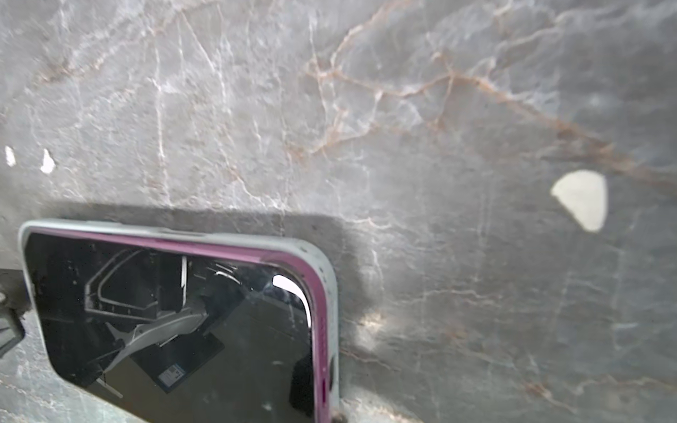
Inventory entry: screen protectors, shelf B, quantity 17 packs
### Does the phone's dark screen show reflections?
Yes, it does.

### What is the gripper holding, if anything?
Nothing that can be seen.

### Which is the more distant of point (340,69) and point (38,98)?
That would be point (38,98).

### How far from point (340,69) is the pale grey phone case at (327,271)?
Roughly 51 mm in a straight line.

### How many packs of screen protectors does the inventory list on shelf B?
The inventory lists 17 packs of screen protectors on shelf B.

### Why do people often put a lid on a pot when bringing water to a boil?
A lid traps heat and steam, so the water boils sooner.

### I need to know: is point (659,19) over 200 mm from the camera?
No

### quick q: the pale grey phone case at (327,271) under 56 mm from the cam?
No

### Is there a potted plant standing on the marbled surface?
No, there is no potted plant on the surface.

